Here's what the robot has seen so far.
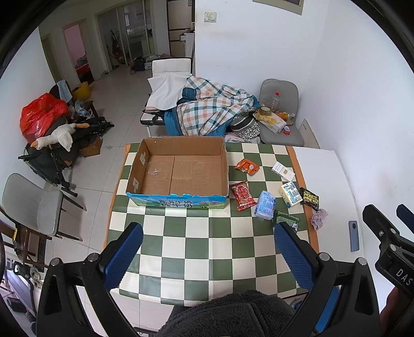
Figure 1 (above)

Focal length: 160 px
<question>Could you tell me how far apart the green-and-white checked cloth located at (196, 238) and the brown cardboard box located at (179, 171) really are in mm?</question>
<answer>269 millimeters</answer>
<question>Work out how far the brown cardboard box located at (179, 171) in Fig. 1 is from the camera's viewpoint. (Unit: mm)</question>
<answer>620 millimeters</answer>
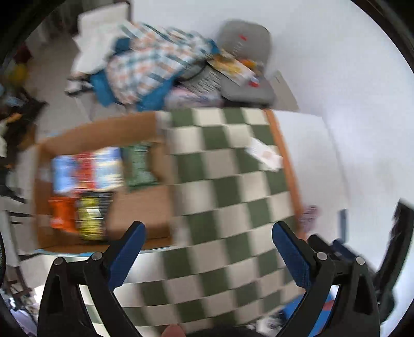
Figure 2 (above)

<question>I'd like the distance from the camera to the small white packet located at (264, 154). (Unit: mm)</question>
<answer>435 millimeters</answer>
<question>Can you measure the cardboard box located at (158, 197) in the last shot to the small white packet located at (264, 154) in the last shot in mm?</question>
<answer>309 millimeters</answer>
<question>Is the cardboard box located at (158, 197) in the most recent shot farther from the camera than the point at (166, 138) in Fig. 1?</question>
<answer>No</answer>
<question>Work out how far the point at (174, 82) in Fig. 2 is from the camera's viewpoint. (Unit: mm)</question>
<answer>833 millimeters</answer>
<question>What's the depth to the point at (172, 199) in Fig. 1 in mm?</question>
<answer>461 millimeters</answer>
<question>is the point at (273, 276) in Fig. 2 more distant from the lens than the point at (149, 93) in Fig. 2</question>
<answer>No</answer>
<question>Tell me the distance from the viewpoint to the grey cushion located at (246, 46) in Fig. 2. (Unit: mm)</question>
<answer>771 millimeters</answer>
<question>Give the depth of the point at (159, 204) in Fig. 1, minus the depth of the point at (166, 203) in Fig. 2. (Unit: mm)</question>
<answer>176 millimeters</answer>
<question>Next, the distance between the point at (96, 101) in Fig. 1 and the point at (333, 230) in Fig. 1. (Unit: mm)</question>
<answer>3523 millimeters</answer>
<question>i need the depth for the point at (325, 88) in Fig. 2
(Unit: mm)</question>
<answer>543 millimeters</answer>
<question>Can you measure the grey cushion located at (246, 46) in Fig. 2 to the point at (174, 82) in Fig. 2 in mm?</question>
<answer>536 millimeters</answer>
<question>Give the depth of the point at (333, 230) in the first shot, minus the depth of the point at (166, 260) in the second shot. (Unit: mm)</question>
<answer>178 millimeters</answer>
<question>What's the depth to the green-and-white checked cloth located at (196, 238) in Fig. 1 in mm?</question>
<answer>497 millimeters</answer>
